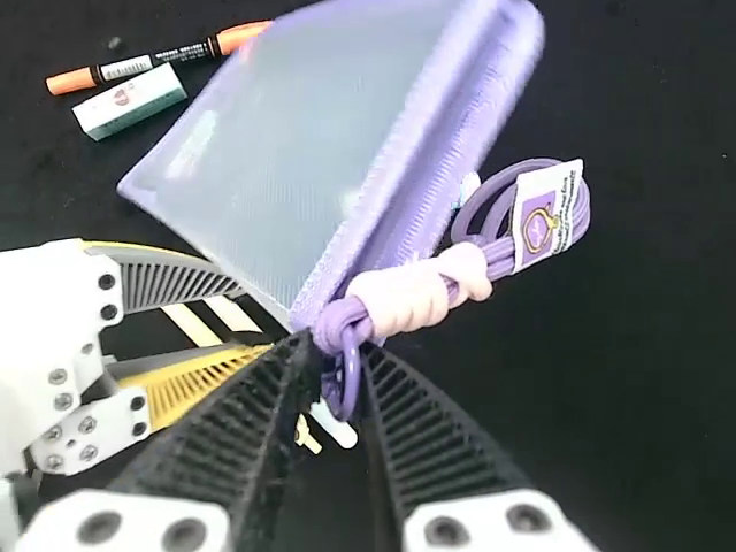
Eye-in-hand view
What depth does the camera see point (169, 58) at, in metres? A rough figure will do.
around 0.31 metres
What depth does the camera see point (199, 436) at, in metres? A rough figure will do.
around 0.09 metres
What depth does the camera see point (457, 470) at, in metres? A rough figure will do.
around 0.09 metres
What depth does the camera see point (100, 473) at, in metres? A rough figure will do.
around 0.29 metres
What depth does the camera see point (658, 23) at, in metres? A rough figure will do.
around 0.33 metres
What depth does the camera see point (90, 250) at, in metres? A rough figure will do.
around 0.16 metres
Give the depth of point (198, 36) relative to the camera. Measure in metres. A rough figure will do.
around 0.31 metres
